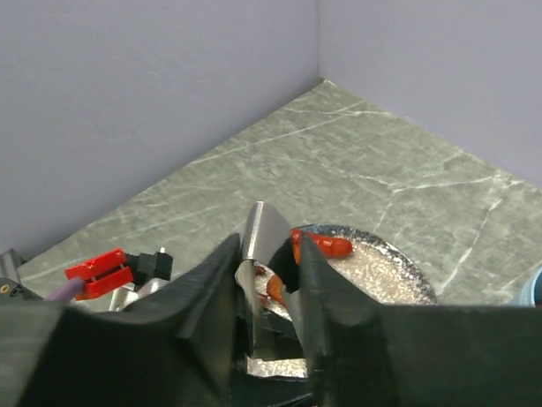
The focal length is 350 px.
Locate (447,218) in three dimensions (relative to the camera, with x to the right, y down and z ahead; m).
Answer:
(0.268, 0.023, 0.515)

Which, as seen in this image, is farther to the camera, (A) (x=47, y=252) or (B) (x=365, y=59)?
(B) (x=365, y=59)

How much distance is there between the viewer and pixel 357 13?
2.081 ft

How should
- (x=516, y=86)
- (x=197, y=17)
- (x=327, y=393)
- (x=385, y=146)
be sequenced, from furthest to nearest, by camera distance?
(x=385, y=146)
(x=197, y=17)
(x=516, y=86)
(x=327, y=393)

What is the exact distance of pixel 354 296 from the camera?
8.2 cm

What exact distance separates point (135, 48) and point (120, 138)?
0.491ft

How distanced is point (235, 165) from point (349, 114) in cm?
25.7

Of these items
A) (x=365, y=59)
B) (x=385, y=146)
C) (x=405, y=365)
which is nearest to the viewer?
(x=405, y=365)

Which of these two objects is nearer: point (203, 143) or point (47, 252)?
point (47, 252)

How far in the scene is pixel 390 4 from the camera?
572mm

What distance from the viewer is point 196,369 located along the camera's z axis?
0.229ft

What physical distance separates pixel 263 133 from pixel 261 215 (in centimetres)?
58.8

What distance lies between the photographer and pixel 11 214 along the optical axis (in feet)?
1.830

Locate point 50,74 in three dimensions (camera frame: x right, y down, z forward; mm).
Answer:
(-307, -180, 486)

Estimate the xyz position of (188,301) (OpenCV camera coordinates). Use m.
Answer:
(-0.018, 0.022, 0.078)

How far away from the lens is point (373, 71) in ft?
2.217

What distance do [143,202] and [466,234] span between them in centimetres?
53.2

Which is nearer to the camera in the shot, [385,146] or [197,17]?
[197,17]

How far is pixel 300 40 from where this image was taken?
72.5 cm

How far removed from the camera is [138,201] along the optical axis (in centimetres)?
63.2

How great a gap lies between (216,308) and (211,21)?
0.604 meters

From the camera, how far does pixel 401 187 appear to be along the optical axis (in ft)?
1.855

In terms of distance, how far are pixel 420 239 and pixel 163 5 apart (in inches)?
20.53
